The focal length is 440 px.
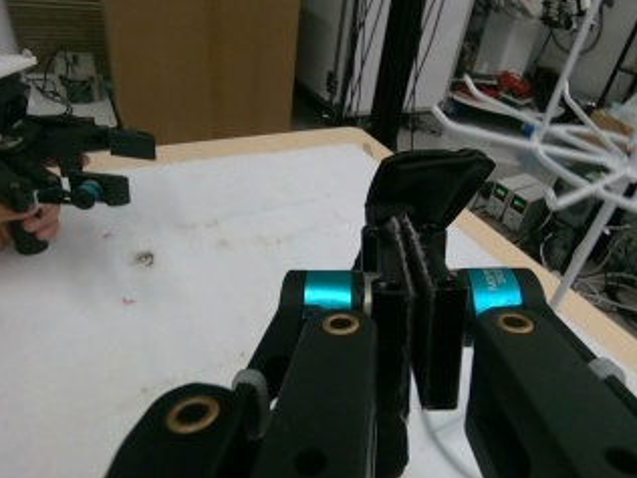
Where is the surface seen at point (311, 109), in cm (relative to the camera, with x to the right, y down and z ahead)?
(-3.4, -72.9, 248.0)

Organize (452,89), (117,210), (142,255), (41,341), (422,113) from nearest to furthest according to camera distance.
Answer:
(41,341)
(142,255)
(117,210)
(422,113)
(452,89)

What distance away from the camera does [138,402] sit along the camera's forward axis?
1.001 ft

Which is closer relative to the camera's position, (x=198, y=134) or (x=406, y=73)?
(x=406, y=73)

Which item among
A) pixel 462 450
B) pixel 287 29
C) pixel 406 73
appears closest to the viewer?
pixel 462 450

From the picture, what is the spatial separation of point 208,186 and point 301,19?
2159 millimetres

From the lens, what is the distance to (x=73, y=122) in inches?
15.77

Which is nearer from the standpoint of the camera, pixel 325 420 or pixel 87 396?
pixel 325 420

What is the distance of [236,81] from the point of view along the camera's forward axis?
6.488ft

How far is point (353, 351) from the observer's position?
6.4cm

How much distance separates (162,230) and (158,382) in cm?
18.4

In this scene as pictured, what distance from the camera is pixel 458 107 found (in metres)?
2.875

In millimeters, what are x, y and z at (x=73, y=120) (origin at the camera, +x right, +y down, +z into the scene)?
(-215, -105, 403)

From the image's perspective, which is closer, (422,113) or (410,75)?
(410,75)

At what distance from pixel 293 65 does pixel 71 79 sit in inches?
39.33

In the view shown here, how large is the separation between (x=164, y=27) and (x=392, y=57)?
0.956 m

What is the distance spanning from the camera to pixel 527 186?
1.726 m

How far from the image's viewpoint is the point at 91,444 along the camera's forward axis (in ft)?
0.916

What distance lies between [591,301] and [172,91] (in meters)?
1.849

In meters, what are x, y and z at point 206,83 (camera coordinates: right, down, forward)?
(-0.479, -0.673, 1.934)

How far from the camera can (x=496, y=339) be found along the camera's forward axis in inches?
2.54

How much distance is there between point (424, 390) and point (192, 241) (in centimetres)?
39.3

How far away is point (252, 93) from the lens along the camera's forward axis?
6.678 feet
